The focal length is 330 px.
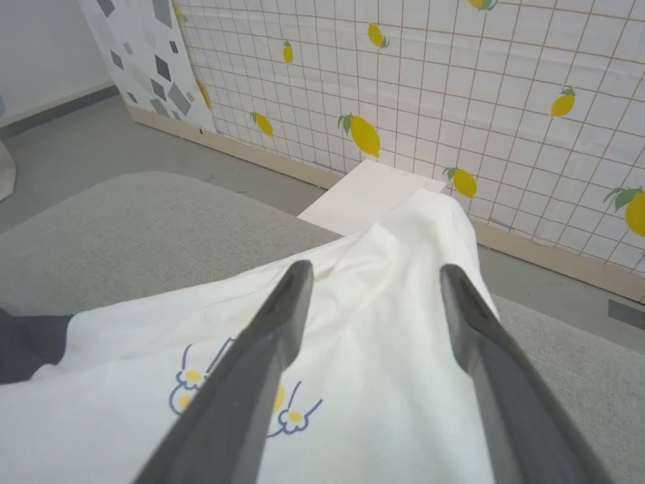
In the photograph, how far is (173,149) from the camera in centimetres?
130.5

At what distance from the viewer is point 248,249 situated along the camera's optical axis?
306mm

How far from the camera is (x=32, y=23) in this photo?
1421 millimetres

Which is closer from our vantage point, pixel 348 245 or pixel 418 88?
pixel 348 245

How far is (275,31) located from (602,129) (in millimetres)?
704

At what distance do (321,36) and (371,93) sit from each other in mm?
159

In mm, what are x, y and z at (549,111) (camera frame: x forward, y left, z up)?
(524, -389, 226)

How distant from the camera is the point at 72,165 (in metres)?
1.301

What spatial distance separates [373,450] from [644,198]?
0.659 metres

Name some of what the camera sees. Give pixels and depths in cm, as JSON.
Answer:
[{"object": "white block", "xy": [371, 195], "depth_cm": 73.7}, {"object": "lemon-print grid panel", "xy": [539, 81], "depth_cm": 50.9}, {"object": "white cloth", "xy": [371, 356], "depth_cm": 17.5}]

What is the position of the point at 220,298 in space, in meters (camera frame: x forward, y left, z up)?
(0.233, 0.067, -0.038)

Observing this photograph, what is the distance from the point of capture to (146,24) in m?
1.031

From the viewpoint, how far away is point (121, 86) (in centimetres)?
136.0

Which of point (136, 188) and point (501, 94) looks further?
point (501, 94)

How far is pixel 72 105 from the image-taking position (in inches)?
65.23

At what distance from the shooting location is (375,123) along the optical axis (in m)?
0.757

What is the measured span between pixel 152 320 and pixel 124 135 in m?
1.477

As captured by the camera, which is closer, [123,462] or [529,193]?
[123,462]
